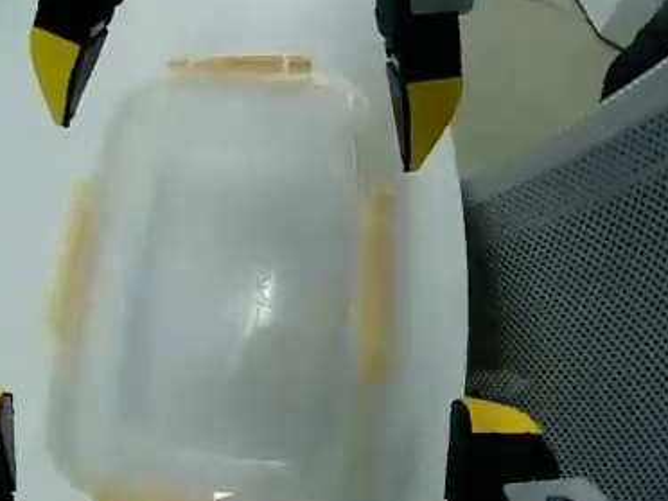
Ranking the surface at (234, 431) and the surface at (413, 151) by depth, the farther comes out as the surface at (234, 431).
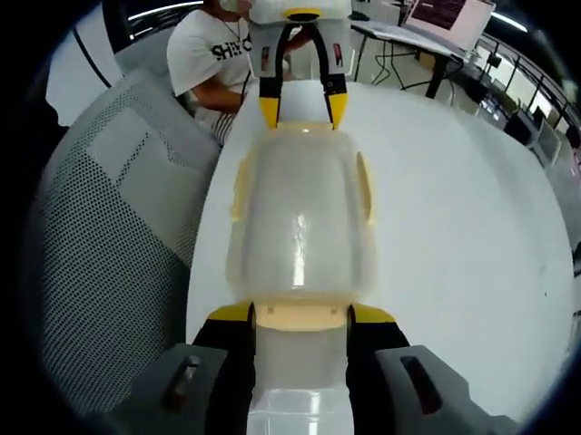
Ranking the surface at (261, 372) and the surface at (362, 114) by depth, the farther comes out as the surface at (362, 114).
